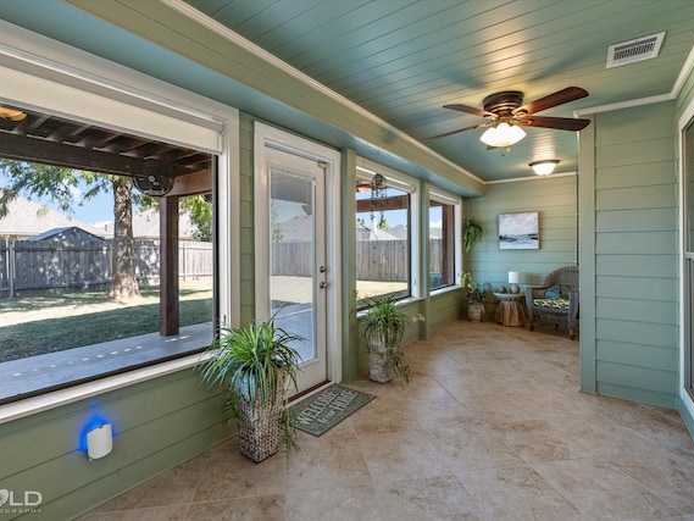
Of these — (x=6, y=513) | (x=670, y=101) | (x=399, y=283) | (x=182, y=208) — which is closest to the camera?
(x=6, y=513)

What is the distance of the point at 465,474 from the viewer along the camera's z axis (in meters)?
1.95

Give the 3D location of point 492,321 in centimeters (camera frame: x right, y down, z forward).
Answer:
(247, 104, 589)

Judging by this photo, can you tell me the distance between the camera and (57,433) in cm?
162

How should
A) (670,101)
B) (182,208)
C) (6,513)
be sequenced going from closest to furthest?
(6,513) < (182,208) < (670,101)

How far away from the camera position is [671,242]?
2.70 m

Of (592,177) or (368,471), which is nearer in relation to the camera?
(368,471)

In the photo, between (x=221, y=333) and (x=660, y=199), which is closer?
(x=221, y=333)

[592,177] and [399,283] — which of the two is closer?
[592,177]

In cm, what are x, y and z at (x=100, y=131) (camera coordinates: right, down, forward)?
(-130, -68, 184)

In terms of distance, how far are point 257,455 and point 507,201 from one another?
5530mm

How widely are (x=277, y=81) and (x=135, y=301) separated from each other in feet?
5.29

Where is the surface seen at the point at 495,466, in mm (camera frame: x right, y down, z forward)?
(862, 1194, 2005)

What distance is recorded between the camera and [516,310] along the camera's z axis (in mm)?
5493

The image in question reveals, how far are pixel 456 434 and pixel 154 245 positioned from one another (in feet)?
7.63

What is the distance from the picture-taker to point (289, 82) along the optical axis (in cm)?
229

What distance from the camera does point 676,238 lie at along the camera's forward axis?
105 inches

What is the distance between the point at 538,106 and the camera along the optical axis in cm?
231

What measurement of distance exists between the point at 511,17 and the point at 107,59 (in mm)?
2029

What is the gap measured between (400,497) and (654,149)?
3.16m

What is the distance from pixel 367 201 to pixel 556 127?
1.99 metres

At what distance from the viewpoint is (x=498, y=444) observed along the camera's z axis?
223cm

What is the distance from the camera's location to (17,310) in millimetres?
1641
